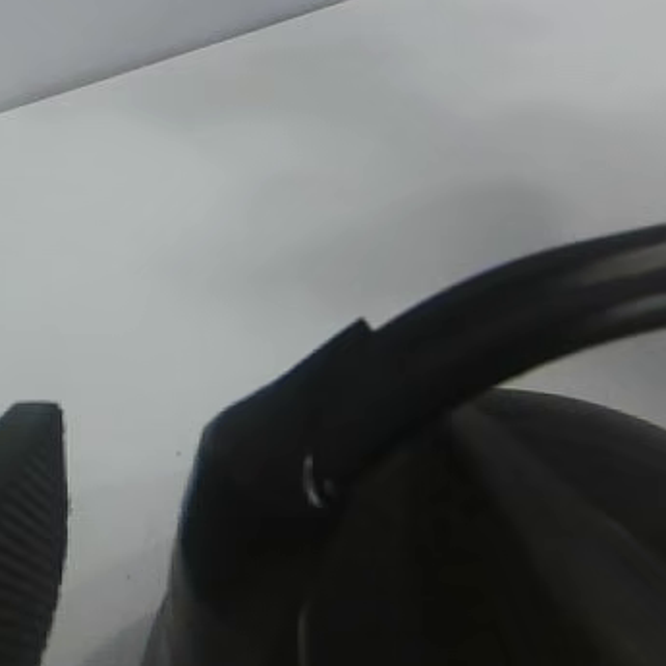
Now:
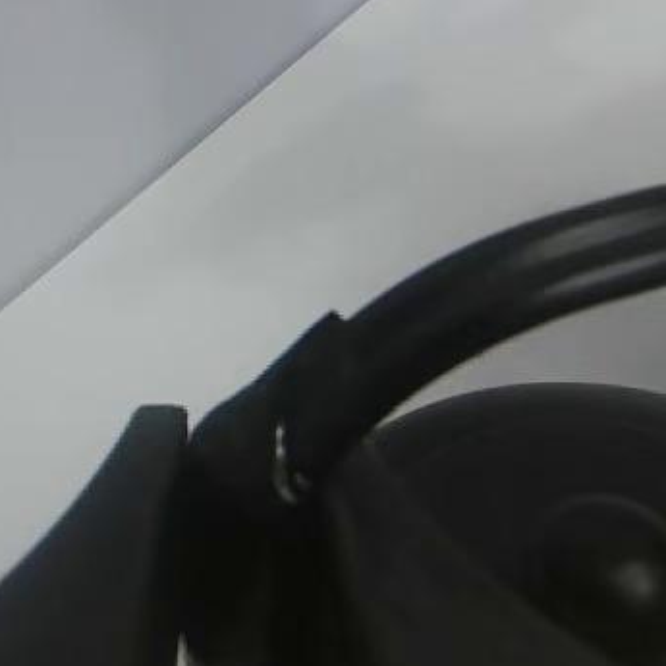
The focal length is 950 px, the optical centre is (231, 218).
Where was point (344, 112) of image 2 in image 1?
[355, 69]
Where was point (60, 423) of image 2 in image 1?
[4, 249]
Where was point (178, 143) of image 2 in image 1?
[180, 40]
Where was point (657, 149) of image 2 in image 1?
[650, 185]
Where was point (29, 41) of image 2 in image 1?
out of view
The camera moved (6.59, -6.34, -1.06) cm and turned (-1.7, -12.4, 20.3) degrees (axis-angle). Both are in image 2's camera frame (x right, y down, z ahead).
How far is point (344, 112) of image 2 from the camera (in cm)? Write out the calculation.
Same point in image 1: (355, 69)
Lens distortion: small
With the camera's turn undone = (355, 69) rotated by (1.7, 12.4, -20.3) degrees = (501, -40)
Shift in x = 501 − 344 = 157 px
Pixels from centre = 501 − 231 = 270 px
Depth = (focal length × move right − pixels from centre × move ahead) ÷ shift = (950 × 6.59 − 270 × (-1.06)) ÷ 157 = (6260.5 − (-286.2)) ÷ 157 = 6546.7 ÷ 157 = 41.7 cm
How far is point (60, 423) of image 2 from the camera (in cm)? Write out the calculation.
Same point in image 1: (4, 249)
Lens distortion: small
With the camera's turn undone = (4, 249) rotated by (1.7, 12.4, -20.3) degrees = (229, 260)
Shift in x = 229 − 60 = 169 px
Pixels from centre = 229 − 231 = -2 px
Depth = (focal length × move right − pixels from centre × move ahead) ÷ shift = (950 × 6.59 − (-2) × (-1.06)) ÷ 169 = (6260.5 − 2.12) ÷ 169 = 6258.38 ÷ 169 = 37.0 cm
